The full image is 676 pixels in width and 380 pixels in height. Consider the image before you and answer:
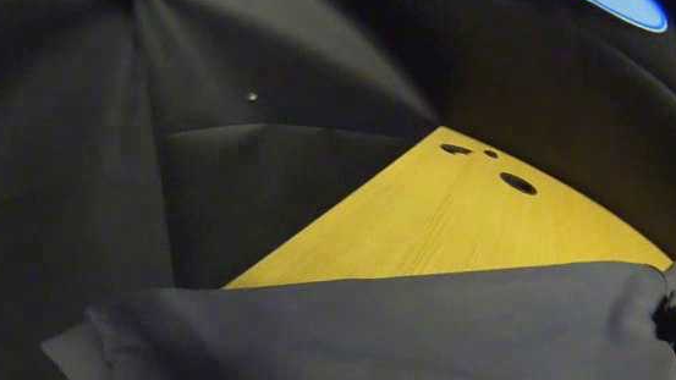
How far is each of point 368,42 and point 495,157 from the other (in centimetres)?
26.0

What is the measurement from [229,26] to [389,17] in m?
0.233

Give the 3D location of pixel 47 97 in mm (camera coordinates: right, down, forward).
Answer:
(-326, -153, 372)

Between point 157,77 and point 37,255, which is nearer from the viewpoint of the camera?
point 37,255

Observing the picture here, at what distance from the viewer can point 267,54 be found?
54.6cm

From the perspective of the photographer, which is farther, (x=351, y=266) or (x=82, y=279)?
(x=82, y=279)

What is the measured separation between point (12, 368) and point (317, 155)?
0.611 metres

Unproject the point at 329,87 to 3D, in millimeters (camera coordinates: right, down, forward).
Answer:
(-2, -175, 585)

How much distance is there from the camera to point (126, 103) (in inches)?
18.26

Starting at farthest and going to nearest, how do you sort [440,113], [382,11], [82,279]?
[440,113]
[382,11]
[82,279]

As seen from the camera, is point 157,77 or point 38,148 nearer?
point 38,148

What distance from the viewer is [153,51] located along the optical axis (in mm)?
475

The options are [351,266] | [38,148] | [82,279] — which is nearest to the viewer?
[351,266]

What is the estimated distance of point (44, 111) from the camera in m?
0.372

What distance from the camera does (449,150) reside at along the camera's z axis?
0.550 m

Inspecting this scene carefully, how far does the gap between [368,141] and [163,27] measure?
0.353 metres

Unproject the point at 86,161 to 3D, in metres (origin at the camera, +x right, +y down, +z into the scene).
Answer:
(-0.313, -0.056, 0.430)

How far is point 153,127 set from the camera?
49.9 centimetres

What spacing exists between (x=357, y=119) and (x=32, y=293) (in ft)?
1.846

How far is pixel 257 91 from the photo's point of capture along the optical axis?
0.561 meters

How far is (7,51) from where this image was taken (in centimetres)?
31.6

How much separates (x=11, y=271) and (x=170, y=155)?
0.951ft

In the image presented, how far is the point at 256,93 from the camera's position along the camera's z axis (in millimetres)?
561
